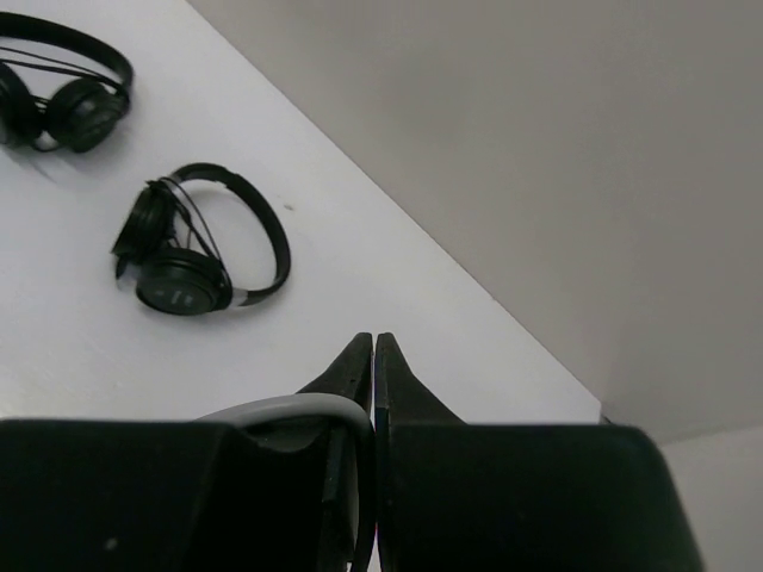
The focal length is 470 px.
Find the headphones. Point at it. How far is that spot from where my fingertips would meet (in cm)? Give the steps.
Where the fingertips would meet: pixel (373, 342), depth ~ 14.9 cm
Headphones: pixel (181, 280), depth ~ 39.2 cm
Ahead = object depth - fingertip depth = 39.2 - 14.9 = 24.3 cm
Right of the fingertips ~ -17.1 cm
Down from the fingertips ~ -2.1 cm
Total distance = sqrt(ahead**2 + right**2 + down**2) = sqrt(24.3**2 + (-17.1)**2 + (-2.1)**2) = 29.8 cm
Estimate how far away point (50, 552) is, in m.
0.028
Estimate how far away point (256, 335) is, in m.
0.467
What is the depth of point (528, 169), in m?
0.540
